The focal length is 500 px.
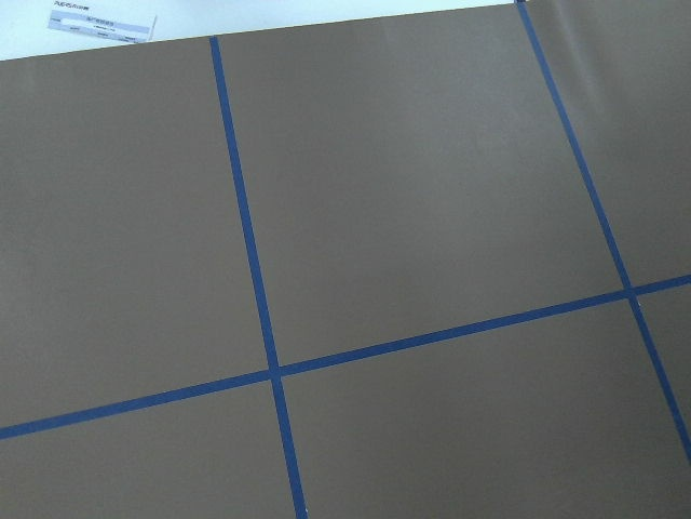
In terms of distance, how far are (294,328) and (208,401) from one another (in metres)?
0.11

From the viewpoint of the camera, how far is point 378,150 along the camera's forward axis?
583 millimetres

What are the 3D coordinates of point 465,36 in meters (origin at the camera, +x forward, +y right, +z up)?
(0.640, 0.154, 0.288)

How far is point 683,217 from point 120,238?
647mm

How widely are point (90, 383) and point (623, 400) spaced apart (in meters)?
0.55

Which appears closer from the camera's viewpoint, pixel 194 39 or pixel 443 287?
pixel 443 287

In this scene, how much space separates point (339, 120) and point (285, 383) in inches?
11.99

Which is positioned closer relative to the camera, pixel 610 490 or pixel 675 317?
pixel 610 490

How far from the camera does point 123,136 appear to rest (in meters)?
0.56

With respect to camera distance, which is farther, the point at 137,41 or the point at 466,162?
the point at 137,41

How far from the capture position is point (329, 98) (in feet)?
1.95

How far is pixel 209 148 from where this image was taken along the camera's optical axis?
0.56 meters

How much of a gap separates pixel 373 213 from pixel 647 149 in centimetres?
35.9

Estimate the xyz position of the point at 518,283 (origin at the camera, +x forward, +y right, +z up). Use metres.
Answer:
(0.556, 0.192, -0.025)

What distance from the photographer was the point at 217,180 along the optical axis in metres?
0.55

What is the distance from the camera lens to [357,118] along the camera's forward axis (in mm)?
592

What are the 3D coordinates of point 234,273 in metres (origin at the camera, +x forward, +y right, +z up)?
(0.527, -0.116, -0.012)

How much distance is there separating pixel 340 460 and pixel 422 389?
0.352ft

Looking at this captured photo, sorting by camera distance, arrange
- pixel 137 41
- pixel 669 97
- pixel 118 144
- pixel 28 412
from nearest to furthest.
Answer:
1. pixel 28 412
2. pixel 118 144
3. pixel 669 97
4. pixel 137 41

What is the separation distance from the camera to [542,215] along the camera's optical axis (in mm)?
581

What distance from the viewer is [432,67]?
622 millimetres

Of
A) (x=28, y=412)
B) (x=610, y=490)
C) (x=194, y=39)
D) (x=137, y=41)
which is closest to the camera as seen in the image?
(x=28, y=412)

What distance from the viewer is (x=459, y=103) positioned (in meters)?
0.61
